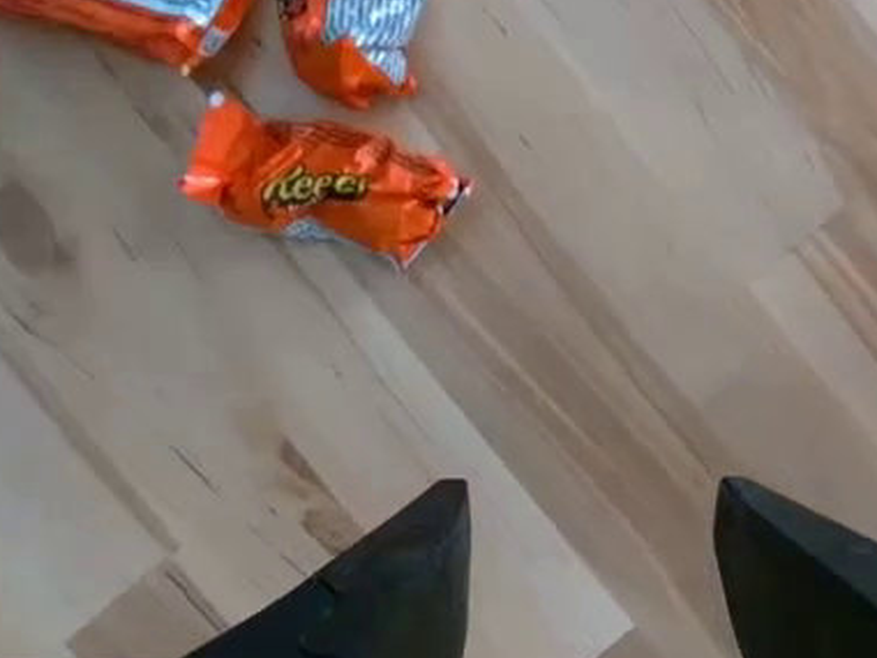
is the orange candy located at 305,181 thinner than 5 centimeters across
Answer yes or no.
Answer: yes
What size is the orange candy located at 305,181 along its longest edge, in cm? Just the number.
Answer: 7.1
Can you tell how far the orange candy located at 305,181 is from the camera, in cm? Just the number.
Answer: 20.0
